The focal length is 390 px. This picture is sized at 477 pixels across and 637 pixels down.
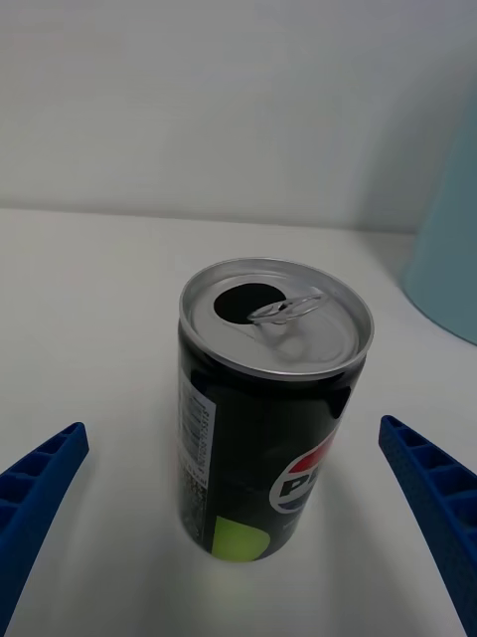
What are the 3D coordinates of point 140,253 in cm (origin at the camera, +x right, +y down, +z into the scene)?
(-8.3, -5.8, 33.6)

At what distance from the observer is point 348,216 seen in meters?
0.40

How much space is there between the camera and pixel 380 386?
22.9cm

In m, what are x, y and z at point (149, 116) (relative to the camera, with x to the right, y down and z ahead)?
(-0.077, -0.179, 0.342)

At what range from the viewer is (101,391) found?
208mm

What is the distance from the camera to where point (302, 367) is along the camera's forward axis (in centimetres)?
9.2

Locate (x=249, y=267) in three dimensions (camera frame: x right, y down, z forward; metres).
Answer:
(0.004, -0.017, 0.126)

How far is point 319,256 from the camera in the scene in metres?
0.36

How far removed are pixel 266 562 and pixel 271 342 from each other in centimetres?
9.9

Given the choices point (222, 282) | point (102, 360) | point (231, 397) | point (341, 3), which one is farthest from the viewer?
point (341, 3)

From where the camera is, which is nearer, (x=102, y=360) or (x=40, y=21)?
(x=102, y=360)

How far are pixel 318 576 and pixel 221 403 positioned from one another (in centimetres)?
9.5

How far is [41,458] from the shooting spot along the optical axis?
12.1cm

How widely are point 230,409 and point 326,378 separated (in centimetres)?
2.5

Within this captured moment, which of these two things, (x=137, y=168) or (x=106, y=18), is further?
(x=137, y=168)

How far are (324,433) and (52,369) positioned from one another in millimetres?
169

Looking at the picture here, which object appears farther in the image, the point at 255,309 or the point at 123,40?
the point at 123,40

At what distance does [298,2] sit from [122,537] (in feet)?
1.22

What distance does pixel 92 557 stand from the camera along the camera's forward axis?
0.470 ft

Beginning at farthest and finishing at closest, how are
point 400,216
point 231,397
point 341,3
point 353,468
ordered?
point 400,216 → point 341,3 → point 353,468 → point 231,397

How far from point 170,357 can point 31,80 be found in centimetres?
27.5

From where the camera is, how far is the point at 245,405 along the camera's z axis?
0.309 feet

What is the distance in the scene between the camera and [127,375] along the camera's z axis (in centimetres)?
21.9
